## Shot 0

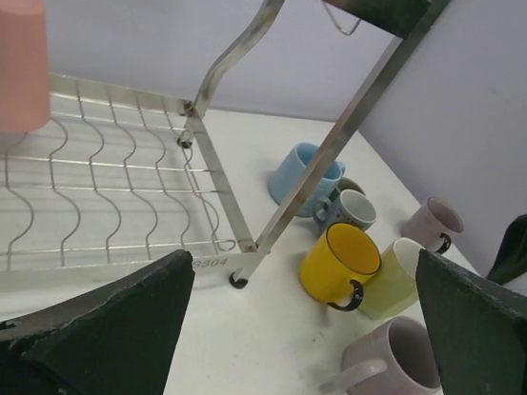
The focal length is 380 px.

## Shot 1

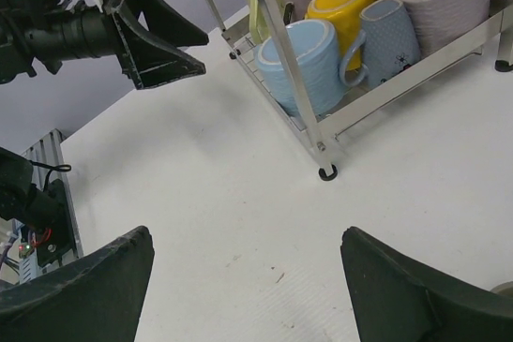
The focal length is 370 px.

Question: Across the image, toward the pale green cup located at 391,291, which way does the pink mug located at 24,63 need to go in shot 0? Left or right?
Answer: Right.

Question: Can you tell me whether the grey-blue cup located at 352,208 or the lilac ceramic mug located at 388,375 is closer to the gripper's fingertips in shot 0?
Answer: The lilac ceramic mug.

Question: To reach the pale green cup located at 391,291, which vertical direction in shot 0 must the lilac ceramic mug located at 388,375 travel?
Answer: Up.

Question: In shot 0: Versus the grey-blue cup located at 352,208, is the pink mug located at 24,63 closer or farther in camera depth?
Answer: Closer.

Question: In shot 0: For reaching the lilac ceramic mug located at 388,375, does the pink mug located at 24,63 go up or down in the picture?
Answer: Down.

